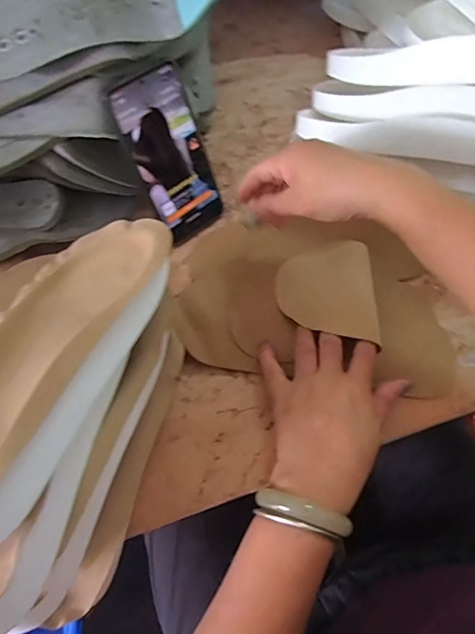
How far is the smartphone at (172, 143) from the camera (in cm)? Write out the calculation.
Opposite edges: (138, 76), (193, 236)
Physical size across the line of sight ≈ 16.6 cm
Size in pixels = √((193 − 138)² + (236 − 76)²) = 169 px
Focal length ≈ 450 px
Distance = focal length × physical size / size in pixels = 450 × 16.6 / 169 = 44.2 cm
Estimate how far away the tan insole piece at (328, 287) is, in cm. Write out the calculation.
Opposite edges: (274, 292), (375, 292)
Physical size across the line of sight ≈ 9.6 cm
Size in pixels = 375 − 274 = 101 px
Distance = focal length × physical size / size in pixels = 450 × 9.6 / 101 = 42.8 cm
